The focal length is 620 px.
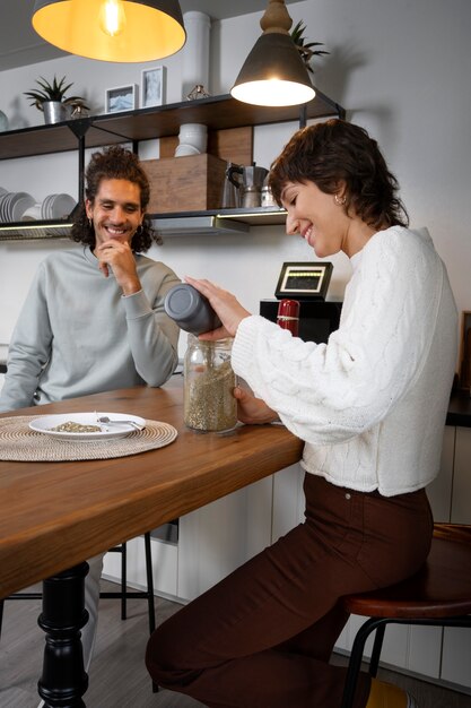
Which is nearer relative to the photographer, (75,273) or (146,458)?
(146,458)

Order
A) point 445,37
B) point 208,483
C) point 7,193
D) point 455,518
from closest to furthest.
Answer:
point 208,483 < point 455,518 < point 445,37 < point 7,193

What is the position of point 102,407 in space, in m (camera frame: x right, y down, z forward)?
(-0.30, 0.12, 1.37)

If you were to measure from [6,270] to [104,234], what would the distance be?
87.0 inches

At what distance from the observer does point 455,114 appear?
8.42 feet

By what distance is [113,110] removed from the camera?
11.1 ft

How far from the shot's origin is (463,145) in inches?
101

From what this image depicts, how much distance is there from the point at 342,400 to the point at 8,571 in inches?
21.2

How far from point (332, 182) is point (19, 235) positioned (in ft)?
9.25

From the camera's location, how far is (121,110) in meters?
3.35

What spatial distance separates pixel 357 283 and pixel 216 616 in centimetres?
66

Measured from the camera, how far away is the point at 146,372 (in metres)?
1.76

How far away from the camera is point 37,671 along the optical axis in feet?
6.17

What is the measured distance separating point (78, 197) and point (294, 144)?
2565mm

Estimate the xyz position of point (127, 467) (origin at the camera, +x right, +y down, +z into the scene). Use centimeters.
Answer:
(-16, 16, 89)

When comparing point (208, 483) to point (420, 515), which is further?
point (420, 515)

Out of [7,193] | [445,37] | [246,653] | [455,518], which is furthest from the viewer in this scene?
[7,193]

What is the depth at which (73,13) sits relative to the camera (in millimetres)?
1593

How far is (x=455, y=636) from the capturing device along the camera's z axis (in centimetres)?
183

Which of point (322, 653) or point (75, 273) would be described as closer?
point (322, 653)

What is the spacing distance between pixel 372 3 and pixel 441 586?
2570mm

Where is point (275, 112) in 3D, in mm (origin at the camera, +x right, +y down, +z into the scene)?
(182, -1110, 2832)

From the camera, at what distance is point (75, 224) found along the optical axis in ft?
6.90
